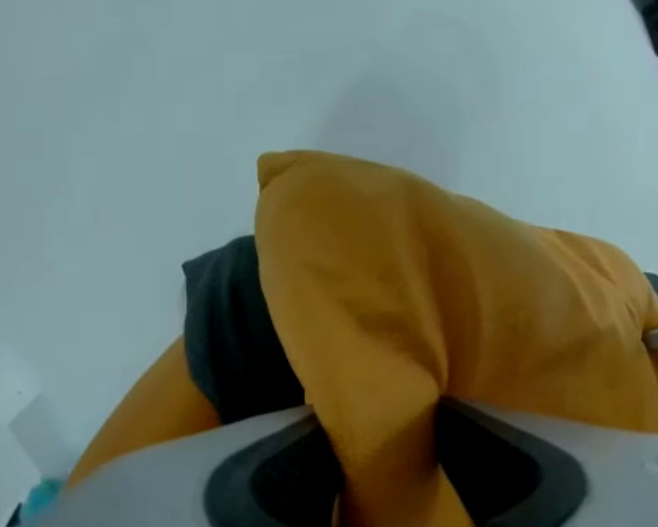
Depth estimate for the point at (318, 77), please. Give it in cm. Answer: 26.3 centimetres
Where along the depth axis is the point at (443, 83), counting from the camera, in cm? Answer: 27.7 centimetres
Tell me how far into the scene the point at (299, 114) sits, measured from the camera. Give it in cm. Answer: 27.1 centimetres
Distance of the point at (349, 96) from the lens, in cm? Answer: 27.2 centimetres
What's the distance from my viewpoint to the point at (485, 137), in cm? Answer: 29.8 centimetres
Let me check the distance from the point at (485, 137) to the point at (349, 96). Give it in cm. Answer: 20.8 centimetres
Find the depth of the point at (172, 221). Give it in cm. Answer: 27.5 centimetres
